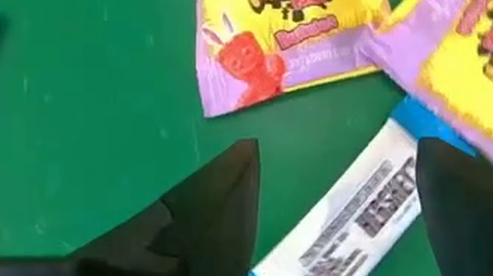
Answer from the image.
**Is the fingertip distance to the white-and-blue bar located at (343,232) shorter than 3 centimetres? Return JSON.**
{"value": false}

